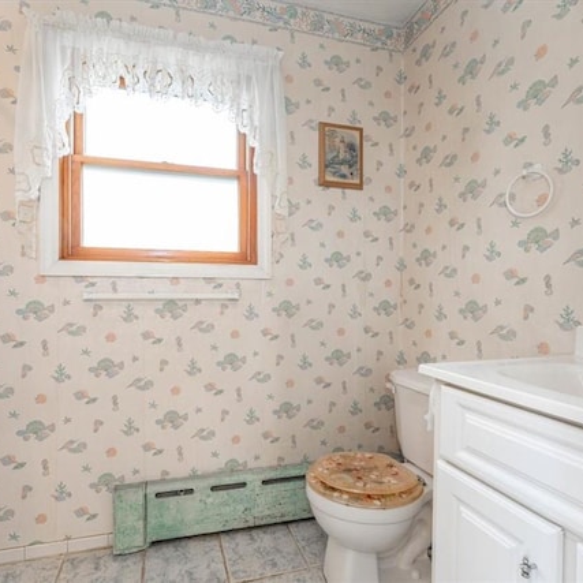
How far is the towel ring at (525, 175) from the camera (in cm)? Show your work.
Edges: (529, 166), (528, 218)
Real size ≈ 17.5 cm
Apparent size = sqrt((529 - 528)^2 + (218 - 166)^2) = 52 px
Focal length ≈ 390 px
Depth = focal length * real size / apparent size = 390 * 17.5 / 52 = 131.2 cm
